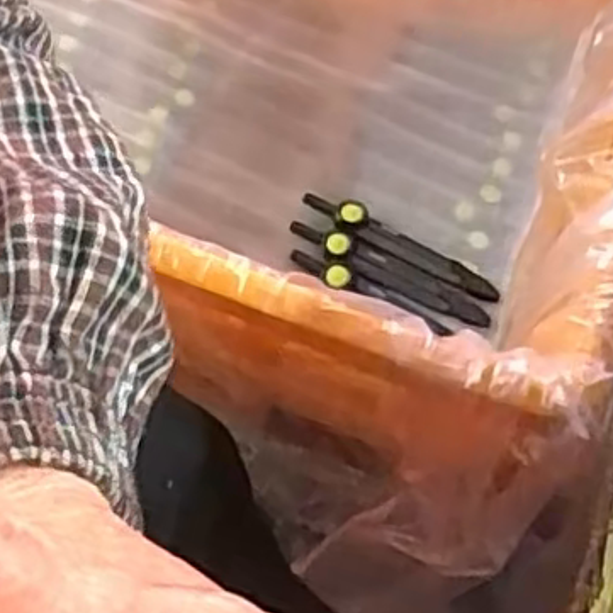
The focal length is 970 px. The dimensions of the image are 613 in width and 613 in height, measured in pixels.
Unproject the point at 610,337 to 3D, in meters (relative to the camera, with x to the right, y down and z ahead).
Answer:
(0.111, 0.009, 0.366)

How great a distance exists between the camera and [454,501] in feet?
1.30

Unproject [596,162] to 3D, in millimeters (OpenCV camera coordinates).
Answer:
(123, -62, 412)

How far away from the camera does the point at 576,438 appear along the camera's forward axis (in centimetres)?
35.5

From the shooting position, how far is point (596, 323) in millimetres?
372

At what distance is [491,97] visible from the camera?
0.64 m

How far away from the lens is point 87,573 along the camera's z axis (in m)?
0.17

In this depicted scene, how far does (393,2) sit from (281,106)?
0.386 ft

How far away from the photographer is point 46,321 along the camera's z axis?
20.2cm

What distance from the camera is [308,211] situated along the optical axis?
24.29 inches

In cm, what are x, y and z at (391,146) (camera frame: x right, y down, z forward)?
(5.6, -10.7, 63.2)

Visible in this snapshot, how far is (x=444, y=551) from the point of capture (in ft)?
1.31

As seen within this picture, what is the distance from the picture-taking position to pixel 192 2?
0.67 meters
